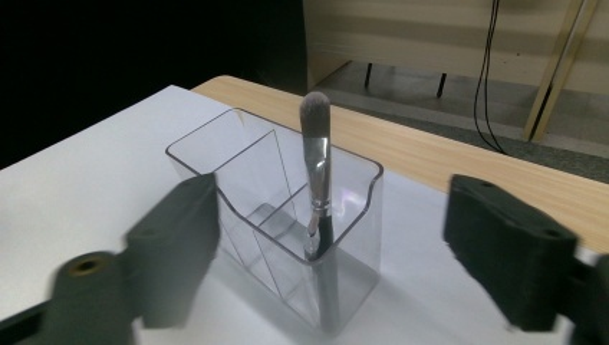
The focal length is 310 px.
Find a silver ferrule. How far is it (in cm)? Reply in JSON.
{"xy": [318, 161], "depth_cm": 17.5}
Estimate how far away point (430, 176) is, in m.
0.314
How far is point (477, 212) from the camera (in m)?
0.078
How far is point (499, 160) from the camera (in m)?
0.314
